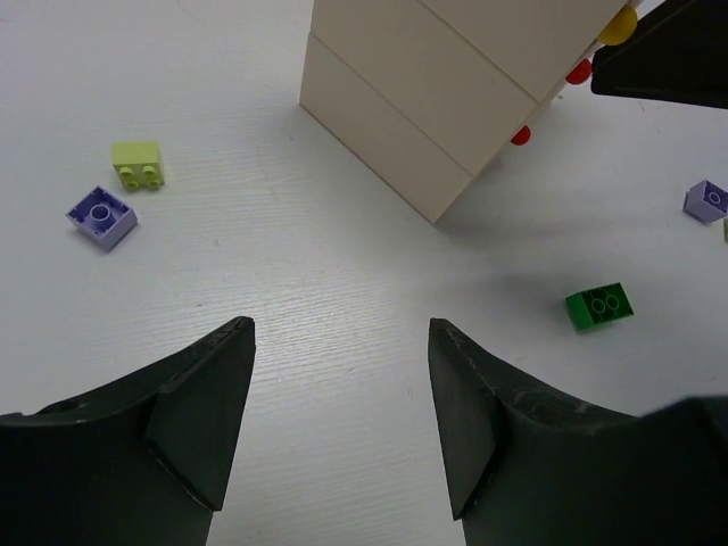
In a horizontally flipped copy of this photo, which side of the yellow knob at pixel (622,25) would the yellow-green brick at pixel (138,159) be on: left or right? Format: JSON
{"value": "right"}
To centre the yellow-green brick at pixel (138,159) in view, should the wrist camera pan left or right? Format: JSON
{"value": "left"}
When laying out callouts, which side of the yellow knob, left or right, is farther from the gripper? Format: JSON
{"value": "right"}
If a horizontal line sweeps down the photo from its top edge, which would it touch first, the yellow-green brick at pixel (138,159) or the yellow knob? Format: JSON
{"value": "the yellow knob"}
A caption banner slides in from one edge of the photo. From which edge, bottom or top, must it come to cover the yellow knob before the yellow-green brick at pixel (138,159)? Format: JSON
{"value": "top"}
